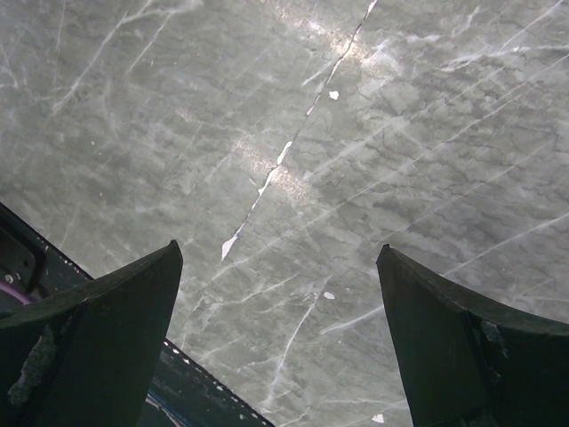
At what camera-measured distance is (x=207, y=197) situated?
27.4 cm

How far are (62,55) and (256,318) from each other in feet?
0.884

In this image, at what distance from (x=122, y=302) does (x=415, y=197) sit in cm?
18.6

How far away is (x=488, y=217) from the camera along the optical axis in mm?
217

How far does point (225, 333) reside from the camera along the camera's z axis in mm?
297

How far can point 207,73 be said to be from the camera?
0.253 meters

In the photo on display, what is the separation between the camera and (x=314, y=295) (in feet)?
0.868

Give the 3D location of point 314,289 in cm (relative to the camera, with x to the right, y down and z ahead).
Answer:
(1.7, 5.9, 26.4)

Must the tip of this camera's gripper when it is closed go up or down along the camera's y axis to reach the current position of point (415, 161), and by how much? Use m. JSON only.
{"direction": "up", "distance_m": 0.051}

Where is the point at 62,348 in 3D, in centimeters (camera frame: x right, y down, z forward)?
(-4.9, 2.9, 7.4)

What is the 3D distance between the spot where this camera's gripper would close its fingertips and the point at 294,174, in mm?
110

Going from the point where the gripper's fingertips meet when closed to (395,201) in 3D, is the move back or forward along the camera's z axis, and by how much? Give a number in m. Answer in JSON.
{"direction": "forward", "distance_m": 0.083}

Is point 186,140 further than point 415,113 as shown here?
Yes

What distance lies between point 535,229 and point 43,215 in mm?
406

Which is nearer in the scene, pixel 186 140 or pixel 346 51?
pixel 346 51

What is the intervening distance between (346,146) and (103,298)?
0.180m

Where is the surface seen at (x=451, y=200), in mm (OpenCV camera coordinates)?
(102, -7, 222)

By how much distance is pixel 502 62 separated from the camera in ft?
0.650

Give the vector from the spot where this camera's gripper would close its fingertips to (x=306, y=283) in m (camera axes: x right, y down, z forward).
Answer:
(0.017, 0.036, 0.115)

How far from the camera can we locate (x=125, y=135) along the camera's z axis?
0.935 ft

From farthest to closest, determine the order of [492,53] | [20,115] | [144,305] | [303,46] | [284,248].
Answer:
[20,115]
[284,248]
[303,46]
[492,53]
[144,305]

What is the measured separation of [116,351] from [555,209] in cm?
23.6

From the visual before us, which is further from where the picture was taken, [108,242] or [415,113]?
[108,242]

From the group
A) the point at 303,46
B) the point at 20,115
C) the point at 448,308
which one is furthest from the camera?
the point at 20,115

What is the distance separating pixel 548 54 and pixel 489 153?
59mm

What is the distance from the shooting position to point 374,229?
24.0 centimetres

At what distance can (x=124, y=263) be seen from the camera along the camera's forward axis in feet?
1.031
